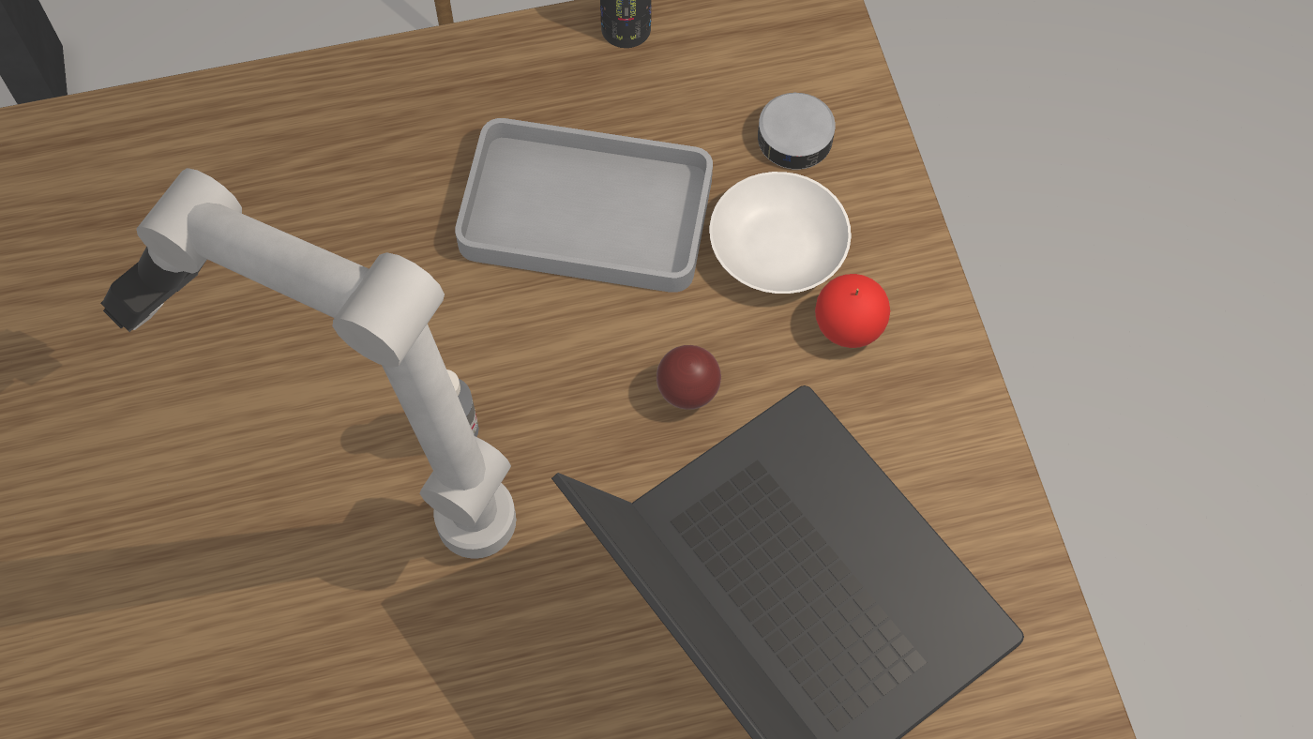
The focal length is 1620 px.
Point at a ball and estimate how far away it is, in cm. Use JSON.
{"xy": [688, 377], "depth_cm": 163.6}
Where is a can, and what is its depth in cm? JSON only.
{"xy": [795, 130], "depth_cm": 180.1}
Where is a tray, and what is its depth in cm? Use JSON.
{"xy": [585, 204], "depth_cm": 179.5}
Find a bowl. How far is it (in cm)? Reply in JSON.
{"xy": [780, 233], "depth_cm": 177.9}
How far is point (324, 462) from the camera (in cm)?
166.1
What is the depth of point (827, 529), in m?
1.620
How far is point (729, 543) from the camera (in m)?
1.612
